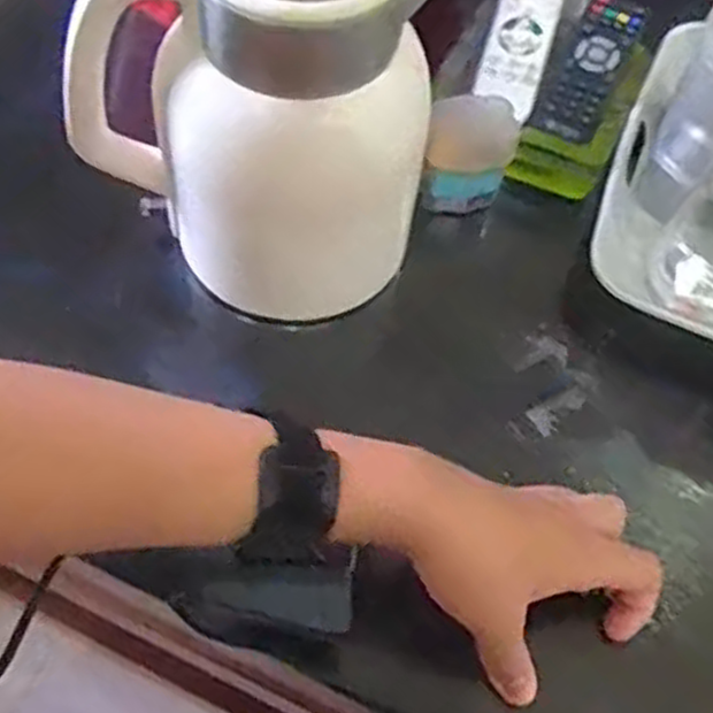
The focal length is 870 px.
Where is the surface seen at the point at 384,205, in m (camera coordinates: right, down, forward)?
(0.016, -0.089, 0.519)

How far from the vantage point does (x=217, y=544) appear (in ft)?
1.31

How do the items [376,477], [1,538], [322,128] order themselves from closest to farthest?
[1,538] → [376,477] → [322,128]

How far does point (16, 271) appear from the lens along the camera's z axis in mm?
622

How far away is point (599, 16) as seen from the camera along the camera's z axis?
0.68m

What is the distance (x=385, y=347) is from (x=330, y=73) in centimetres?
23.8

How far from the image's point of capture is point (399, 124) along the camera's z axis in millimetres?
487

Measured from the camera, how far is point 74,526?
37.2cm

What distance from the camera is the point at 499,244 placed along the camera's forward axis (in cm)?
66.3

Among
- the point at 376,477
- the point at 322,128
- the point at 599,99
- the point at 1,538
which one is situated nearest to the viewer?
the point at 1,538

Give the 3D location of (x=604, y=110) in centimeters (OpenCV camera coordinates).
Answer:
(17.8, -17.7, 65.0)

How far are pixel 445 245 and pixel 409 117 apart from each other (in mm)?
180

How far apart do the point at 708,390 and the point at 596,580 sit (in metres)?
0.23

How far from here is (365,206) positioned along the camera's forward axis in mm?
510

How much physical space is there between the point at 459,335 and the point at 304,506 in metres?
0.30

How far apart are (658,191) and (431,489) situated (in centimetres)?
35.1

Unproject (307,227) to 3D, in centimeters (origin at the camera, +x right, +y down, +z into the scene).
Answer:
(-2.9, -7.5, 50.3)

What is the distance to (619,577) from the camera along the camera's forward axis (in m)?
0.47

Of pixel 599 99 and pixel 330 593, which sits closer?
pixel 330 593

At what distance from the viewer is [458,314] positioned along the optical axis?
0.67m

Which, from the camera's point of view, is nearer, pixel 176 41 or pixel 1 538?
pixel 1 538

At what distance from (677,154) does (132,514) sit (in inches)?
17.50
